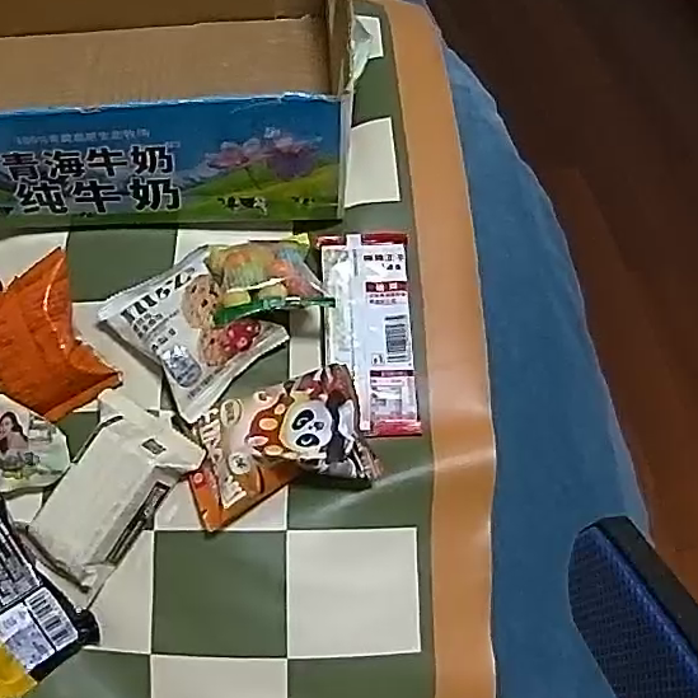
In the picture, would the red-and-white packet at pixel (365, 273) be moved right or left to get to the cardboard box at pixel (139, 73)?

Left.

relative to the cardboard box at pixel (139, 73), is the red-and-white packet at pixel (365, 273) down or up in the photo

Down.

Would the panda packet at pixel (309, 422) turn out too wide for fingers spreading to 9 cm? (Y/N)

N.

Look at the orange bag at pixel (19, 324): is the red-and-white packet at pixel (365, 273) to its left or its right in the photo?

Right.

